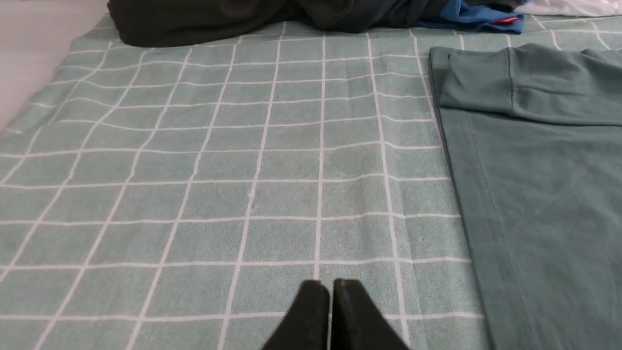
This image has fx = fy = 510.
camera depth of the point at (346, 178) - 36 centimeters
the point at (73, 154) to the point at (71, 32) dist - 32 centimeters
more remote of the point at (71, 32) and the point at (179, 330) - the point at (71, 32)
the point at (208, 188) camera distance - 37 centimeters
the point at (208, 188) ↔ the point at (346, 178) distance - 10 centimeters
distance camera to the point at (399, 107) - 44 centimeters
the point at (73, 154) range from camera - 41 centimeters
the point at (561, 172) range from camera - 35 centimeters
